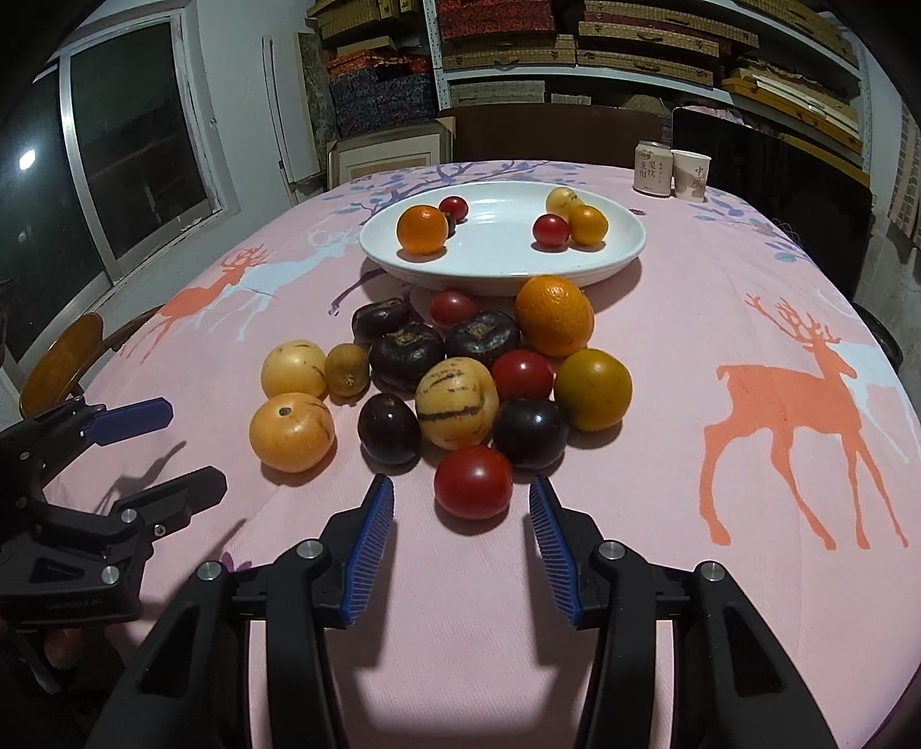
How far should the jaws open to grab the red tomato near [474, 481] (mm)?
30 mm.
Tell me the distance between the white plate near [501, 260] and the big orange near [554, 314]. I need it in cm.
12.8 cm.
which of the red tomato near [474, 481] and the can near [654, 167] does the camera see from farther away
The can.
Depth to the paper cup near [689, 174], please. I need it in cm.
40.2 cm.
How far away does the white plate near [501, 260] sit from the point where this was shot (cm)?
28.2 cm.
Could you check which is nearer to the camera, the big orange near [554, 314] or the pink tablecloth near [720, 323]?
The big orange.
